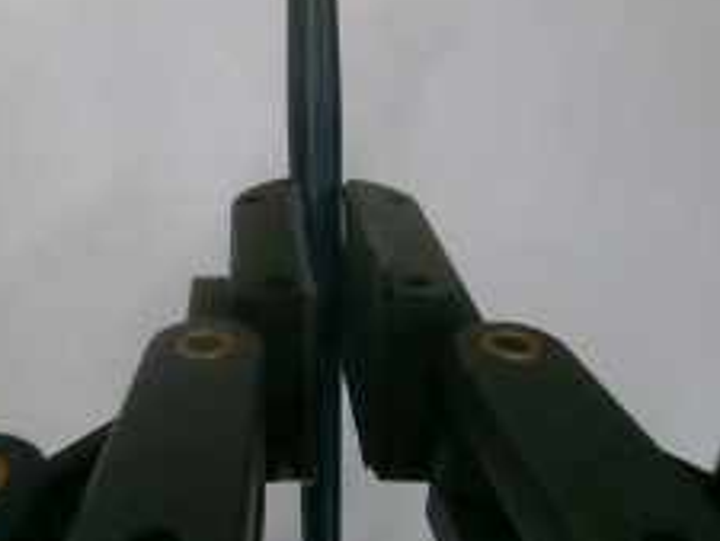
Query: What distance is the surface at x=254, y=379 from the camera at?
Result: It's roughly 6.9 centimeters from the lens.
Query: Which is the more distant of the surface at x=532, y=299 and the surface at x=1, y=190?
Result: That would be the surface at x=532, y=299.
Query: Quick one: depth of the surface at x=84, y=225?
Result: It's 17.2 centimeters away.
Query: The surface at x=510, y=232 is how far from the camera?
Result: 20.8 centimeters or so.
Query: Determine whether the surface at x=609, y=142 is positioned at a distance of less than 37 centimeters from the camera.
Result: Yes
